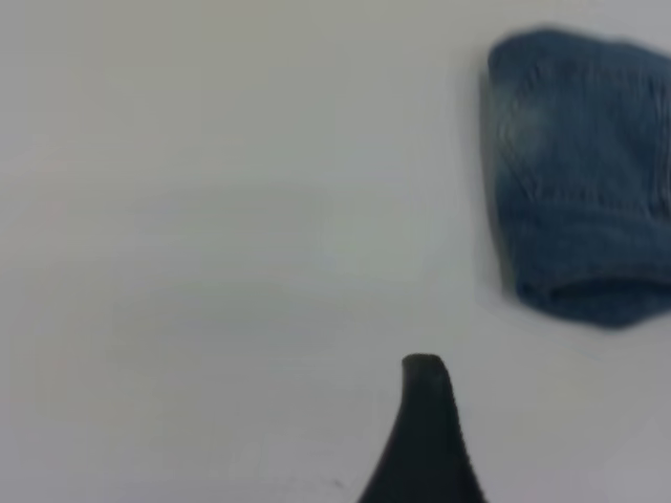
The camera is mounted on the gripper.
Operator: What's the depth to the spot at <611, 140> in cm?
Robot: Looks like 51 cm.
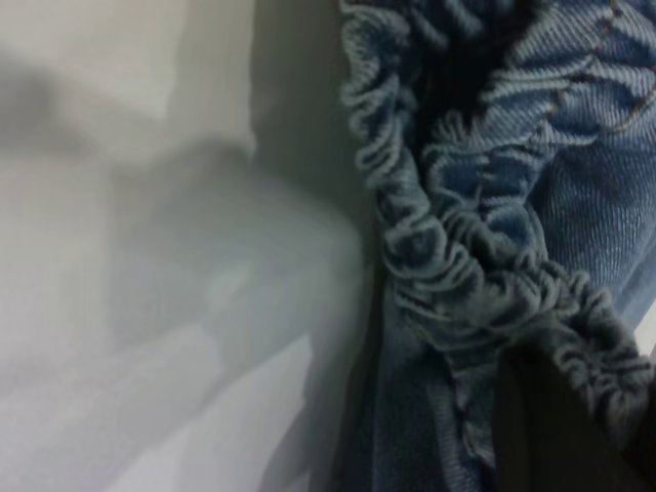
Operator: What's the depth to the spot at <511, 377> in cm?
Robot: Looks like 12 cm.
